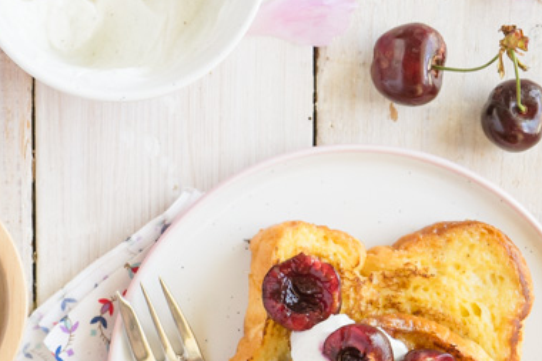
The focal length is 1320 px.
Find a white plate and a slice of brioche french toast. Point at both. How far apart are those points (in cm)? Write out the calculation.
White plate: at (216, 318), depth ≈ 45.8 cm
Slice of brioche french toast: at (418, 324), depth ≈ 43.0 cm
Gap across the image ≈ 6.6 cm
Depth gap = 45.8 - 43.0 = 2.8 cm
Total distance = √(gap across the image² + depth gap²) = √(6.6² + 2.8²) = 7.2 cm
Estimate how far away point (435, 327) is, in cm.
43.3
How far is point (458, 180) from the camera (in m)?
0.459
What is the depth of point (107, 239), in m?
0.468
